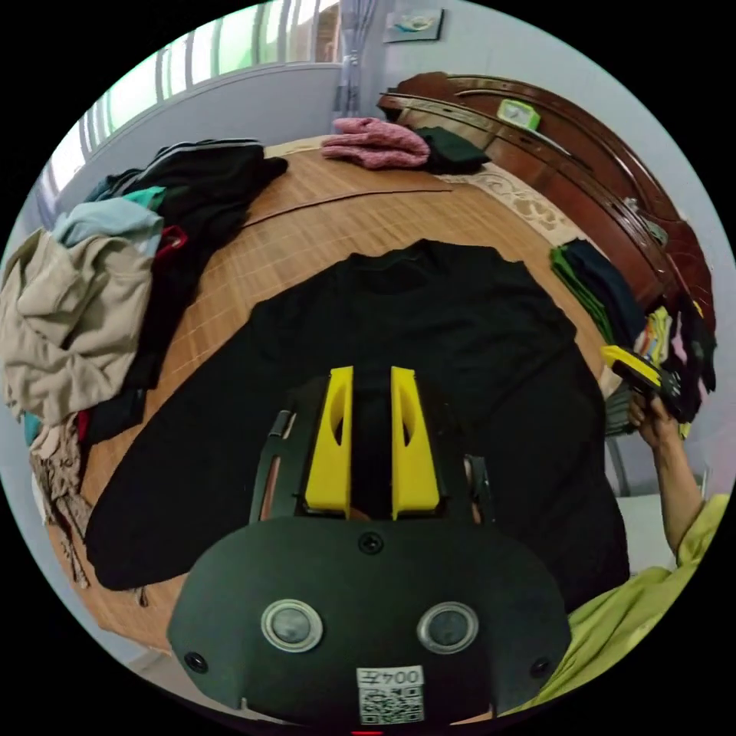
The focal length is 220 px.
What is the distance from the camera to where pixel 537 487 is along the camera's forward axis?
0.25 meters

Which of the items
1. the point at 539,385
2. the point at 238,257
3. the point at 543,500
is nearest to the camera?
the point at 543,500

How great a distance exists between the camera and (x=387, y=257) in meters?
0.39

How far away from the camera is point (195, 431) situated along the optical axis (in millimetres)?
243

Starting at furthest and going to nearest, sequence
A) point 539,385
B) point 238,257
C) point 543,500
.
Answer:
point 238,257 → point 539,385 → point 543,500

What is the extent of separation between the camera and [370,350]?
0.30 m

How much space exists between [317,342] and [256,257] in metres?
0.27

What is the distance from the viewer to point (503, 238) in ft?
1.67

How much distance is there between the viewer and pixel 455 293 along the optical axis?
358mm

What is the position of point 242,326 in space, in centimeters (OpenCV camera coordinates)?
(-20.4, -7.7, 30.5)

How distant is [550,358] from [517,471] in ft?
0.76

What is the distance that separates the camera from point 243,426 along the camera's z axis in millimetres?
249

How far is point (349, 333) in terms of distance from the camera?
31.3cm

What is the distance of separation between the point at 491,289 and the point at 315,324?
0.34m

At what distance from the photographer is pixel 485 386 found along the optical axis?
0.29 meters

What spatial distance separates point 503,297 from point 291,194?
0.64 m

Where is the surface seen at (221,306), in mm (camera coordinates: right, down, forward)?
(-275, -125, 330)

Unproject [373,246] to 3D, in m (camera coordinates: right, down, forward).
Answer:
(0.007, -0.271, 0.412)

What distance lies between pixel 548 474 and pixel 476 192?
3.313ft

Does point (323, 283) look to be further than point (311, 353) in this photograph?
Yes

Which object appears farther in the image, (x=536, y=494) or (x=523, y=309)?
(x=523, y=309)

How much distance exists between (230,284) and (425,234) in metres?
0.45
